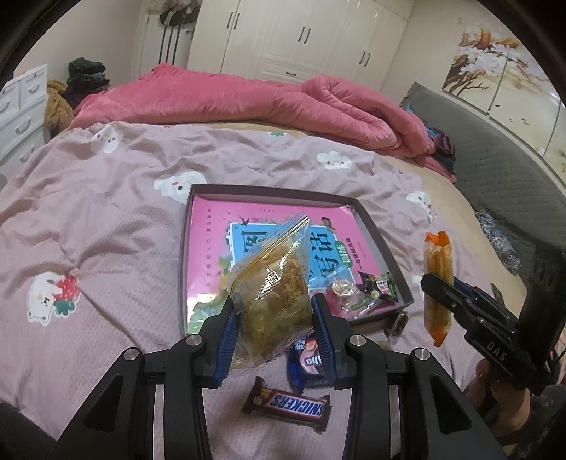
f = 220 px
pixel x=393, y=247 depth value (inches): 14.6
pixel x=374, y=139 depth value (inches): 30.2
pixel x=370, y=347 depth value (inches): 2.8
